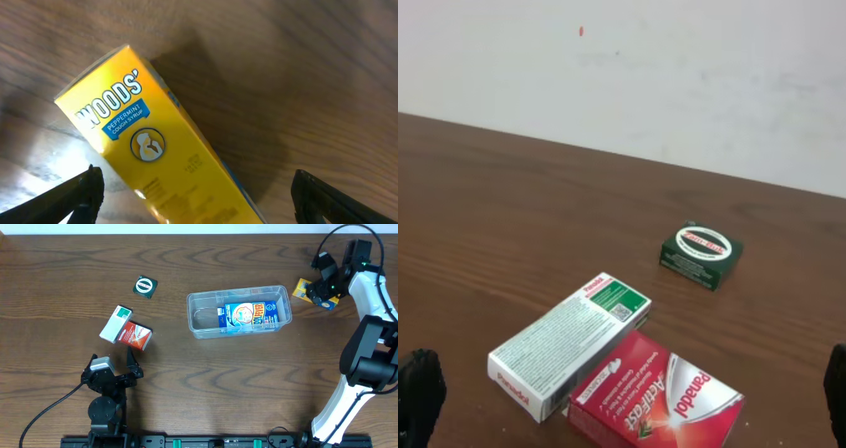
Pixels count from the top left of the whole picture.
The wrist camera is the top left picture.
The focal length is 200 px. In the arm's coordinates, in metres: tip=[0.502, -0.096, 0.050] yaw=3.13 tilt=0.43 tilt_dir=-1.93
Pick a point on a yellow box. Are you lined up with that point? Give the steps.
Yellow box: at (155, 149)
Spot straight below the gripper: (196, 184)
Error right in the image ~ -0.019 m
Error up in the image ~ 0.017 m
Image right, in the arm's axes = (cos(yaw), sin(yaw)) = (cos(3.13), sin(3.13)) = (-1.000, 0.012)
Image up, in the arm's axes = (-sin(yaw), cos(yaw)) = (-0.012, -1.000)
Move = error right * image right + error up * image up = -0.019 * (-1.000, 0.012) + 0.017 * (-0.012, -1.000) = (0.019, -0.017) m
Goal = tip + move = (0.502, -0.096) + (0.019, -0.017) = (0.521, -0.113) m
Distance to move = sqrt(0.019**2 + (-0.017)**2) = 0.025 m
Lined up (within 0.02 m)? 0.025 >= 0.02, so no
